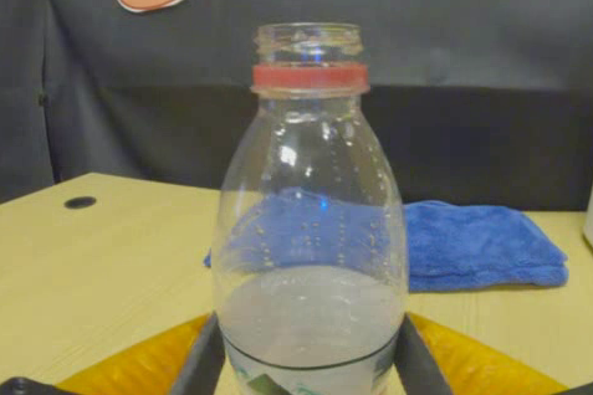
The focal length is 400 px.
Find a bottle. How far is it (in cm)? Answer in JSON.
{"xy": [307, 240], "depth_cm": 10.2}
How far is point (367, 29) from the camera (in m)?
0.50
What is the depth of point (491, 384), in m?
0.08
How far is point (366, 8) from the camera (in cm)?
49.3
